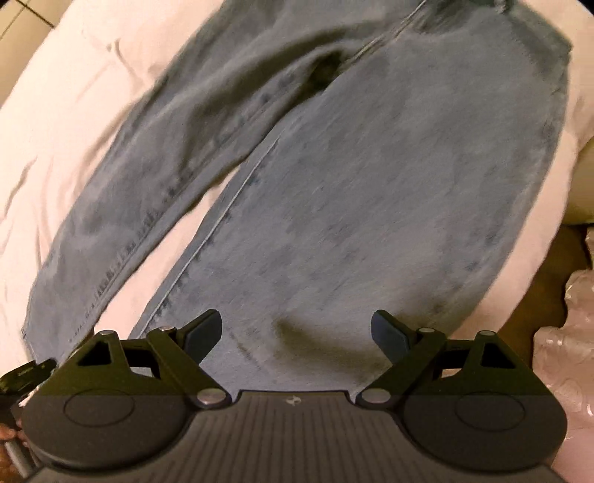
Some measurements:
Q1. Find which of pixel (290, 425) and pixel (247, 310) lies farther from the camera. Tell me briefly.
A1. Of pixel (290, 425) and pixel (247, 310), the more distant from the viewpoint is pixel (247, 310).

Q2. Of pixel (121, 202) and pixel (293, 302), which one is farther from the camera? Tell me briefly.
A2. Looking at pixel (293, 302) and pixel (121, 202), the one further back is pixel (121, 202).

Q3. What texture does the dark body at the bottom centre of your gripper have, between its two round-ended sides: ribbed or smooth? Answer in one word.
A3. Ribbed

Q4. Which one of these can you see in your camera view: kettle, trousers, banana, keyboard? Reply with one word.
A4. Trousers

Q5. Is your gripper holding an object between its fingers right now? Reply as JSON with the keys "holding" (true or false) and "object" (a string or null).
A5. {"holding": false, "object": null}

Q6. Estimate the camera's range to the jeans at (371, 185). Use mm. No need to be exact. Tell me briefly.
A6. From the viewpoint of this photo, the jeans at (371, 185) is 220 mm away.

